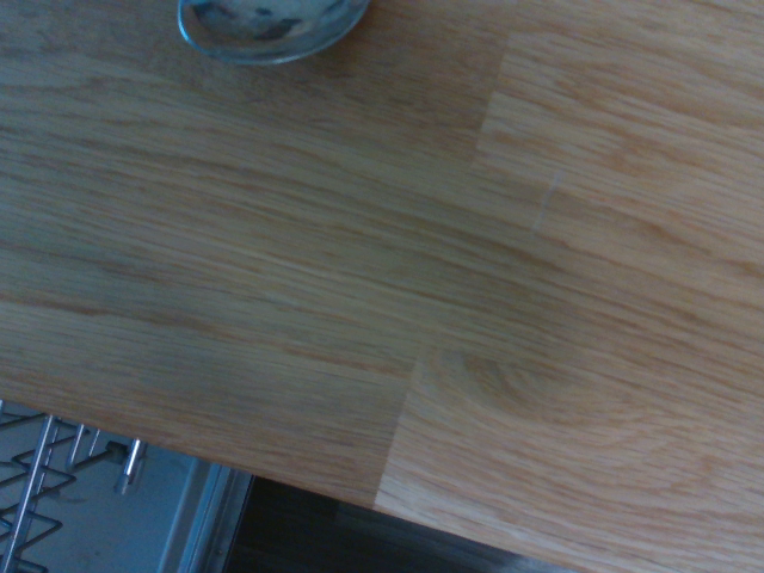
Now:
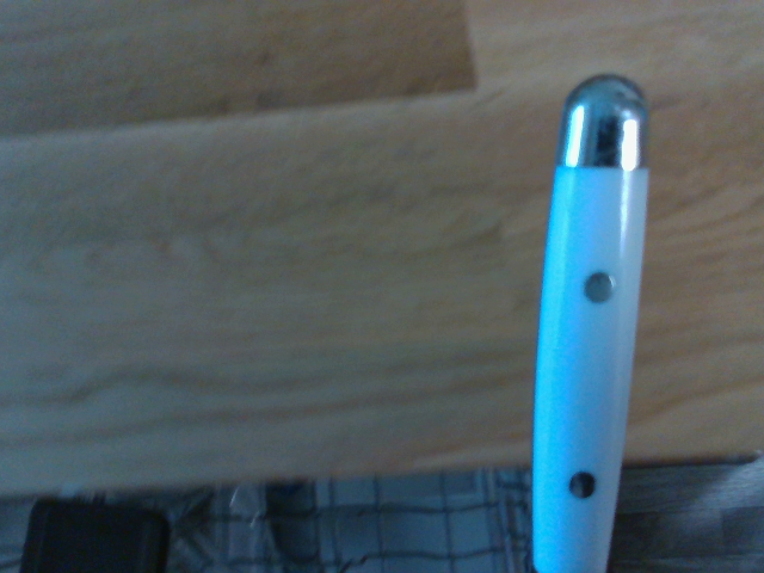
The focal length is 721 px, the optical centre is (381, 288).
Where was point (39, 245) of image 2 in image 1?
out of view
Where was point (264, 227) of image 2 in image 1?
out of view
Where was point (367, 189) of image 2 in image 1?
out of view
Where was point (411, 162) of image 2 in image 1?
out of view
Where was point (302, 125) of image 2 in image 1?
out of view
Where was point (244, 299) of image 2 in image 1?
out of view
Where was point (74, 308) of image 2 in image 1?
out of view
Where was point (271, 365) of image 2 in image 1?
out of view
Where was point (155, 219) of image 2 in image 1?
out of view
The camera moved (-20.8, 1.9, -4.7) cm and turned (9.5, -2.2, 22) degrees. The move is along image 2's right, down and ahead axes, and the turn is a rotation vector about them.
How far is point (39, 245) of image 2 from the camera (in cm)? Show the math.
Same point in image 1: out of view, so can't triangulate
Depth ≈ 25.4 cm
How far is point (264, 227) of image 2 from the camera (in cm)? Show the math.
Same point in image 1: out of view, so can't triangulate
Depth ≈ 25.2 cm
